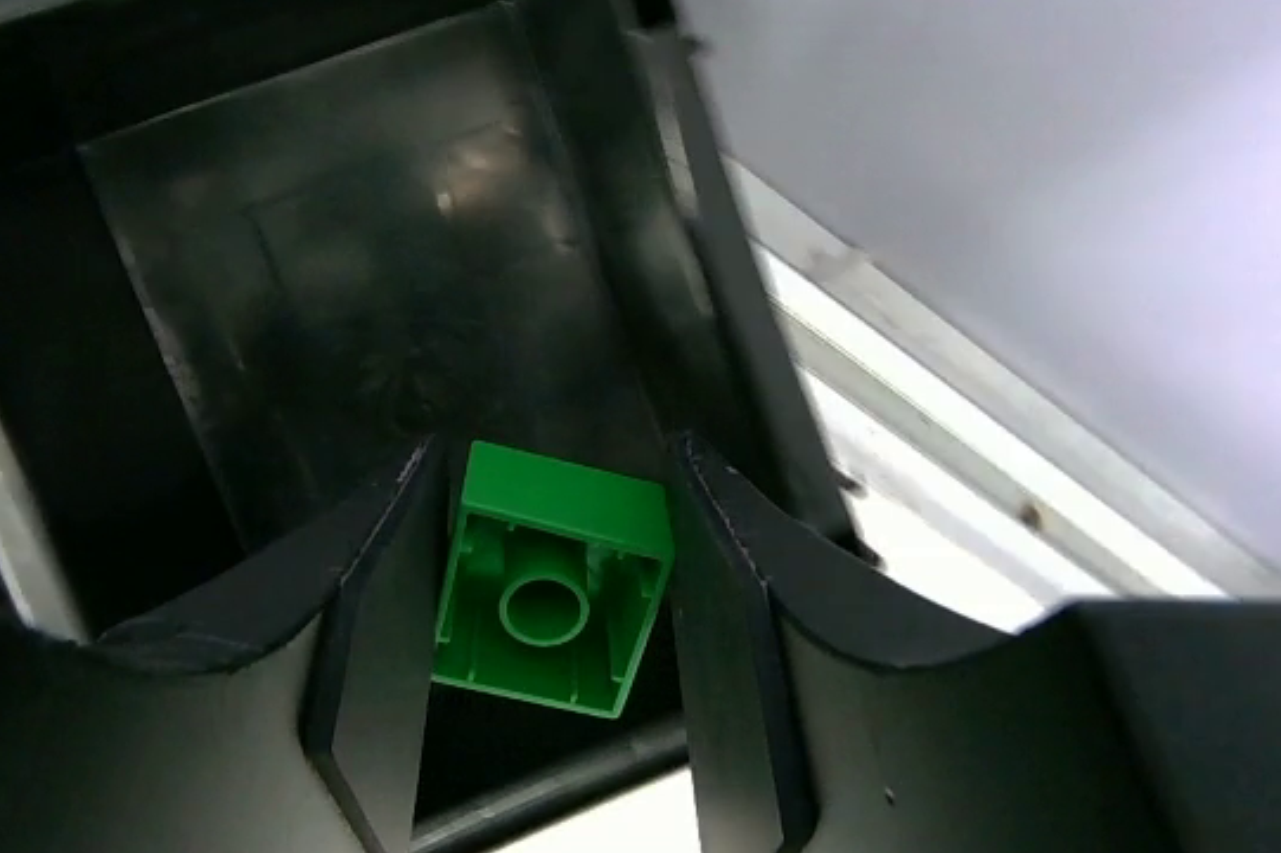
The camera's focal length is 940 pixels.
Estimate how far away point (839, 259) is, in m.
0.238
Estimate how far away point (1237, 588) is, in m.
0.259
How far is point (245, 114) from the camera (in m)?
0.200
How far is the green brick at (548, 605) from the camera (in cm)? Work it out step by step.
Real size ≈ 3.6 cm
Edge pixels: (528, 699), (579, 465)
Size in pixels = √((579 - 528)² + (699 - 465)²) = 239 px
Distance = focal length · real size / size in pixels = 940 · 3.6 / 239 = 14.2 cm
